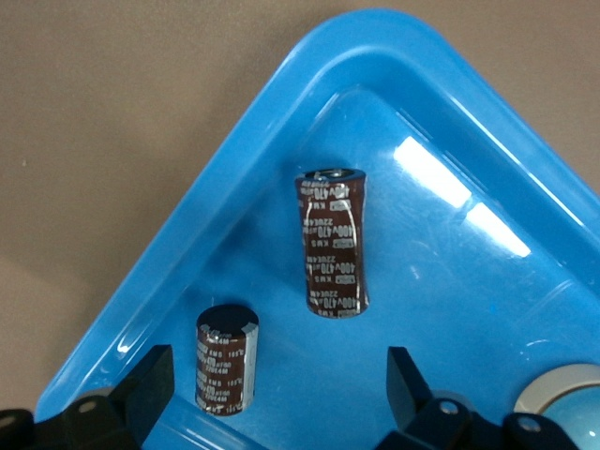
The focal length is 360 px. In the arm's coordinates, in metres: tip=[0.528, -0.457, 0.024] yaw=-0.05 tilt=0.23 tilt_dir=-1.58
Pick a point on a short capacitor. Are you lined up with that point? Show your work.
Short capacitor: pixel (224, 357)
Going straight down, the gripper lands at: (283, 327)
Gap right in the picture ≈ -0.026 m
Gap up in the picture ≈ 0.004 m
Picture right, in the arm's axes = (cos(yaw), sin(yaw)) = (cos(-0.05), sin(-0.05)) = (0.999, -0.050)
Picture up, in the arm's axes = (-sin(yaw), cos(yaw)) = (0.050, 0.999)
Move = gap right * picture right + gap up * picture up = -0.026 * (0.999, -0.050) + 0.004 * (0.050, 0.999) = (-0.026, 0.005) m
Goal = tip + move = (0.528, -0.457) + (-0.026, 0.005) = (0.502, -0.452) m
Distance to move = sqrt((-0.026)^2 + 0.005^2) = 0.026 m
Lined up (within 0.02 m)? 0.026 >= 0.02, so no
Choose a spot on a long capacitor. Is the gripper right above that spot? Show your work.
Long capacitor: pixel (333, 242)
Going straight down, the gripper lands at: (283, 327)
Gap right in the picture ≈ 0.023 m
Gap up in the picture ≈ 0.059 m
Picture right, in the arm's axes = (cos(yaw), sin(yaw)) = (cos(-0.05), sin(-0.05)) = (0.999, -0.050)
Picture up, in the arm's axes = (-sin(yaw), cos(yaw)) = (0.050, 0.999)
Move = gap right * picture right + gap up * picture up = 0.023 * (0.999, -0.050) + 0.059 * (0.050, 0.999) = (0.026, 0.058) m
Goal = tip + move = (0.528, -0.457) + (0.026, 0.058) = (0.554, -0.399) m
Distance to move = sqrt(0.026^2 + 0.058^2) = 0.064 m
Lined up (within 0.02 m)? 0.064 >= 0.02, so no
